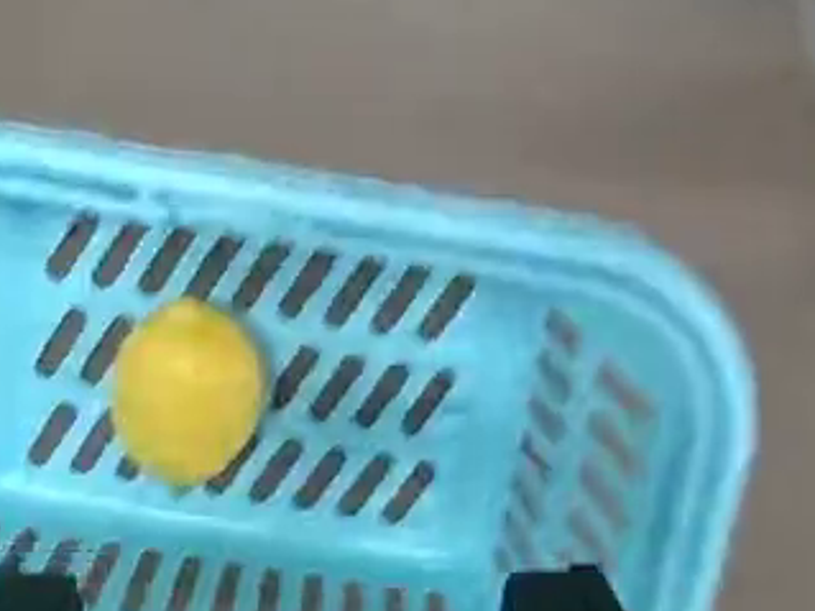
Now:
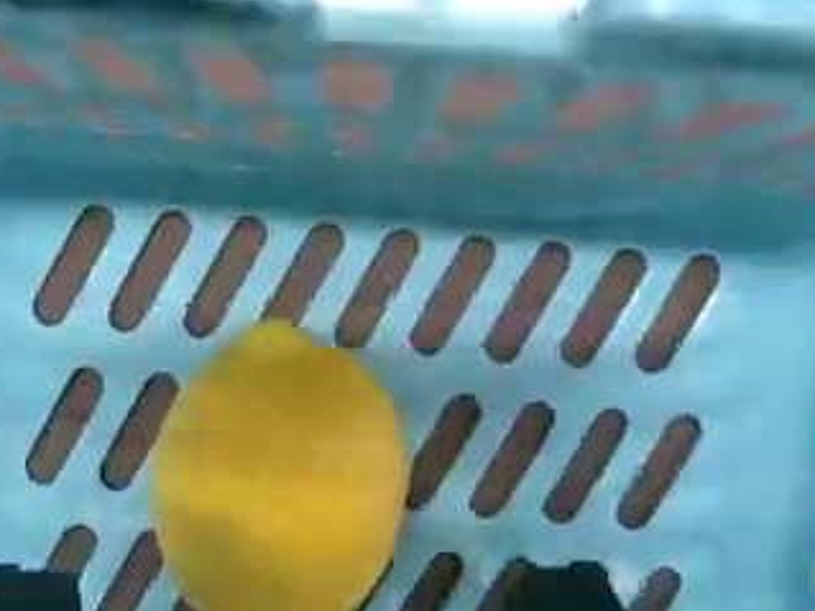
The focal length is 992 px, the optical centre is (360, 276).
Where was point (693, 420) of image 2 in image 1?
[451, 371]
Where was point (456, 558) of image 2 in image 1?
[298, 443]
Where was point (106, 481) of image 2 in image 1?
[85, 377]
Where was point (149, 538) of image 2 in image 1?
[109, 413]
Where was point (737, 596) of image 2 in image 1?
[469, 483]
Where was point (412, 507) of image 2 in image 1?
[274, 408]
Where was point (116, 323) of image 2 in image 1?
[96, 284]
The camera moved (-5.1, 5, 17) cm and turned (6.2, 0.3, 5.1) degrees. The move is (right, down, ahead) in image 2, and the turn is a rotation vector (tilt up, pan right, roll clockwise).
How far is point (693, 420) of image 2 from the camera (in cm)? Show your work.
Same point in image 1: (451, 371)
Lens distortion: small
Corrected for the turn = (451, 371) rotated by (-6.2, -0.3, -5.1) degrees = (460, 472)
Disparity in x = 460 - 693 = -233 px
Pixels from centre = 460 - 360 = 100 px
Depth = (focal length * move right - pixels from centre * move ahead) / disparity = (992 * (-5.1) - 100 * 17) / (-233) = (-5059.2 - 1700) / (-233) = -6759.2 / (-233) = 29.0 cm
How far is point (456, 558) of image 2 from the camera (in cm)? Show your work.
Same point in image 1: (298, 443)
Lens distortion: small
Corrected for the turn = (298, 443) rotated by (-6.2, -0.3, -5.1) degrees = (312, 561)
Disparity in x = 312 - 456 = -144 px
Pixels from centre = 312 - 360 = -48 px
Depth = (focal length * move right - pixels from centre * move ahead) / disparity = (992 * (-5.1) - (-48) * 17) / (-144) = (-5059.2 - (-816)) / (-144) = -4243.2 / (-144) = 29.5 cm
